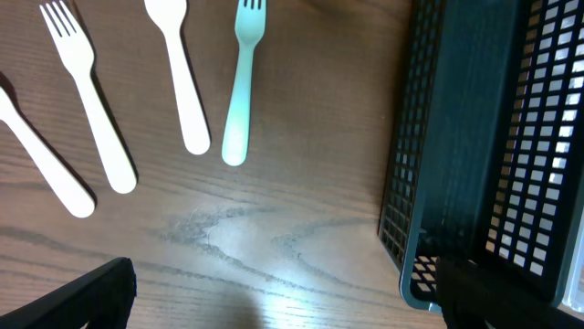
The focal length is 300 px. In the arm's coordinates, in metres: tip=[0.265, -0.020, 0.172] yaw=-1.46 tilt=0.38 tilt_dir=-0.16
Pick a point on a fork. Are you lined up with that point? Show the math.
Fork: at (71, 42)
Where the gripper would land: (272, 183)
Gap right in the image ≈ -0.168 m
Gap up in the image ≈ 0.120 m
Image right, in the arm's axes = (cos(yaw), sin(yaw)) = (cos(-1.46), sin(-1.46)) = (0.111, -0.994)
Image up, in the arm's axes = (-sin(yaw), cos(yaw)) = (0.994, 0.111)
Move = gap right × image right + gap up × image up = -0.168 × (0.111, -0.994) + 0.120 × (0.994, 0.111) = (0.101, 0.180) m
Target = tip + move = (0.265, -0.020) + (0.101, 0.180) = (0.366, 0.160) m
Length of the move = √(0.101² + 0.180²) = 0.206 m
Lined up (within 0.02 m)? 0.206 ≥ 0.02, so no
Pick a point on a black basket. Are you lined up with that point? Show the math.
Black basket: at (484, 202)
Where the gripper would land: (272, 183)
Gap right in the image ≈ 0.210 m
Gap up in the image ≈ -0.017 m
Image right, in the arm's axes = (cos(yaw), sin(yaw)) = (cos(-1.46), sin(-1.46)) = (0.111, -0.994)
Image up, in the arm's axes = (-sin(yaw), cos(yaw)) = (0.994, 0.111)
Move = gap right × image right + gap up × image up = 0.210 × (0.111, -0.994) + (-0.017) × (0.994, 0.111) = (0.006, -0.211) m
Target = tip + move = (0.265, -0.020) + (0.006, -0.211) = (0.271, -0.231) m
Length of the move = √(0.006² + (-0.211)²) = 0.211 m
Lined up (within 0.02 m)? 0.211 ≥ 0.02, so no
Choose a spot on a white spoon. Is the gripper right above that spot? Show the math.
White spoon: at (71, 193)
Where the gripper would land: (272, 183)
Gap right in the image ≈ -0.177 m
Gap up in the image ≈ -0.008 m
Image right, in the arm's axes = (cos(yaw), sin(yaw)) = (cos(-1.46), sin(-1.46)) = (0.111, -0.994)
Image up, in the arm's axes = (-sin(yaw), cos(yaw)) = (0.994, 0.111)
Move = gap right × image right + gap up × image up = -0.177 × (0.111, -0.994) + (-0.008) × (0.994, 0.111) = (-0.028, 0.175) m
Target = tip + move = (0.265, -0.020) + (-0.028, 0.175) = (0.237, 0.155) m
Length of the move = √((-0.028)² + 0.175²) = 0.177 m
Lined up (within 0.02 m)? 0.177 ≥ 0.02, so no
